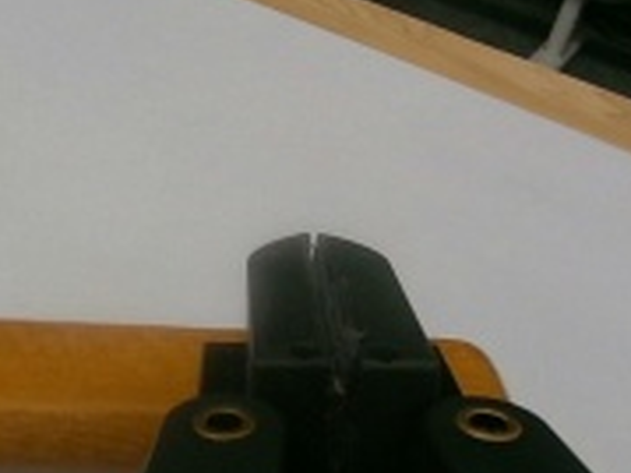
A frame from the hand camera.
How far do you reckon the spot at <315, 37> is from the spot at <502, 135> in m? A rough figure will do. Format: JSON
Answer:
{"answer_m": 0.12}
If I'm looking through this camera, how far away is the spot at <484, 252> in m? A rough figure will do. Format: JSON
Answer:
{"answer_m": 0.32}
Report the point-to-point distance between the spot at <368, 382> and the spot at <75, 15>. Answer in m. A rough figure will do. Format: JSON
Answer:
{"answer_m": 0.39}
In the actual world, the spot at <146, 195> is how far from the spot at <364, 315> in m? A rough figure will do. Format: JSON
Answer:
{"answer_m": 0.24}
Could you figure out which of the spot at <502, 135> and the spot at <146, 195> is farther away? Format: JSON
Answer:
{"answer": "spot at <502, 135>"}
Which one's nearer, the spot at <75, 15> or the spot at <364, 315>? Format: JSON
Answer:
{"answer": "spot at <364, 315>"}
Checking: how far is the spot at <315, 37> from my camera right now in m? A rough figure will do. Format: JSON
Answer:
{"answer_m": 0.44}
